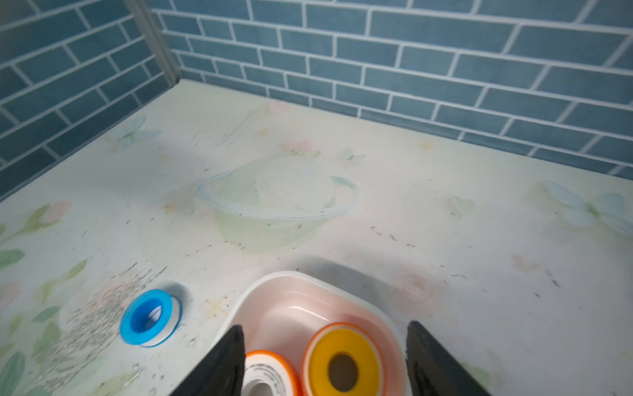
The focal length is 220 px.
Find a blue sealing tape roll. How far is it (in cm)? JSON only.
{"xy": [150, 320], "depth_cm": 27.1}
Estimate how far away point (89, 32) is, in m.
0.463
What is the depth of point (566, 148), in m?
0.399
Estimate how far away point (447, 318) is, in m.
0.261
